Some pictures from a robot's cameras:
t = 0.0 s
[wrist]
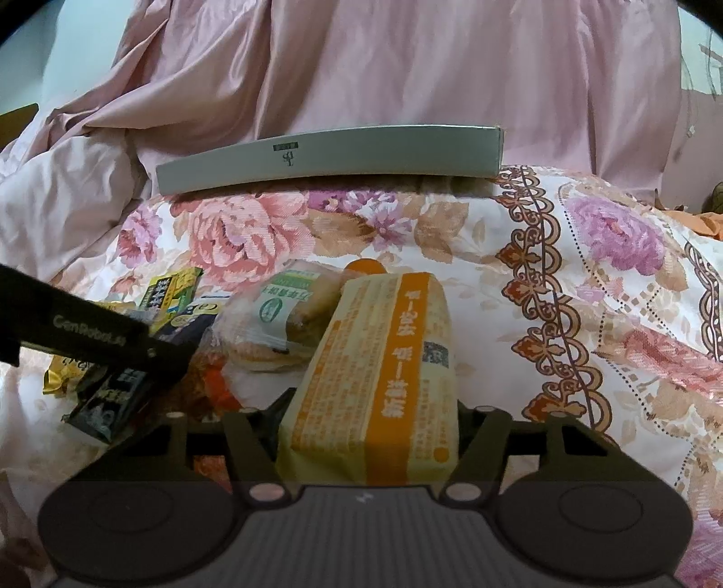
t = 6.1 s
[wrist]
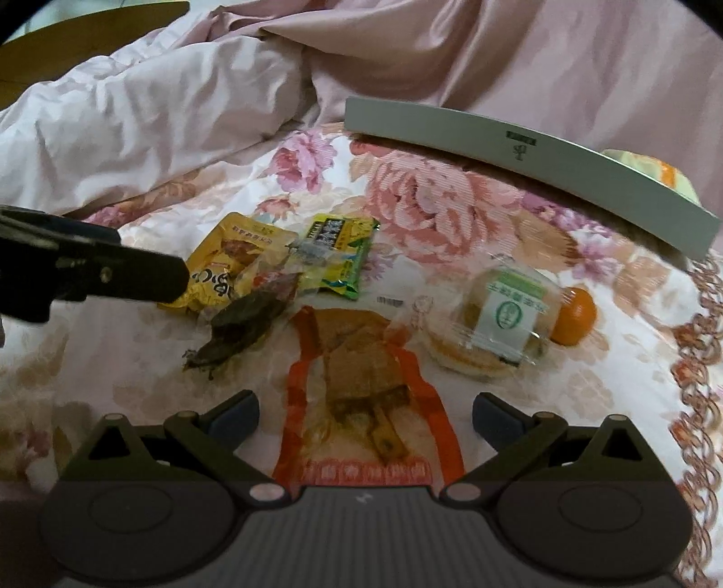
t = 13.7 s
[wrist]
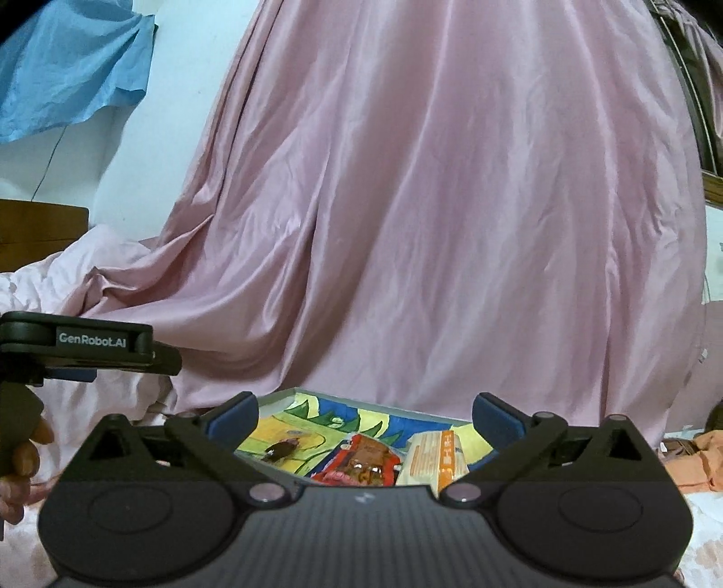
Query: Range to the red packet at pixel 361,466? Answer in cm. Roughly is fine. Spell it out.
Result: Thirty-two centimetres.
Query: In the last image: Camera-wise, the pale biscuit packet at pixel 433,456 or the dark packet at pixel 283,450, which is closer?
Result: The pale biscuit packet.
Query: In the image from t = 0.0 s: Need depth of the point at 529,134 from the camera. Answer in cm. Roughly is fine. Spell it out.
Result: Forty-seven centimetres.
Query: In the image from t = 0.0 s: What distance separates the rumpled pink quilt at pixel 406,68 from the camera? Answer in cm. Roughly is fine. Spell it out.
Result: Forty-three centimetres.
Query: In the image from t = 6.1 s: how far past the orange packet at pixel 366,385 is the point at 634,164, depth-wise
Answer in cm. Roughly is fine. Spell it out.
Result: Three centimetres.
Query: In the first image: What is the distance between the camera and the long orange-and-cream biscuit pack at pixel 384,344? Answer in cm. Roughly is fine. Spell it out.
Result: Twelve centimetres.
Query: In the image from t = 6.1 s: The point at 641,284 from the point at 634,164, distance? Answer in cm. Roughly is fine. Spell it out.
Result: Nine centimetres.
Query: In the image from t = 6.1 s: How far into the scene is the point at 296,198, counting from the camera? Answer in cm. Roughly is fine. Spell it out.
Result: Thirty-two centimetres.
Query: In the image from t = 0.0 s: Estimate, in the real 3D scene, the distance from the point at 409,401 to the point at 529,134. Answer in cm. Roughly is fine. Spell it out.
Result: Fifty-seven centimetres.
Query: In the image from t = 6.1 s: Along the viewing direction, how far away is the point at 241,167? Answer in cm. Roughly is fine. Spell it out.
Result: Thirty-eight centimetres.
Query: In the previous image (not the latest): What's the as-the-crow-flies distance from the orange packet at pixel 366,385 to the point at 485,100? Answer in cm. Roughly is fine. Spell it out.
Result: Fifty-four centimetres.
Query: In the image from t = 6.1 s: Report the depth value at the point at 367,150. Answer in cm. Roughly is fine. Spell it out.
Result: Thirty centimetres.
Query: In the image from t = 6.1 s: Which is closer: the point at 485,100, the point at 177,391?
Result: The point at 177,391.
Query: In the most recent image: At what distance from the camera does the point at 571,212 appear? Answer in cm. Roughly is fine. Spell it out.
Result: Forty-five centimetres.
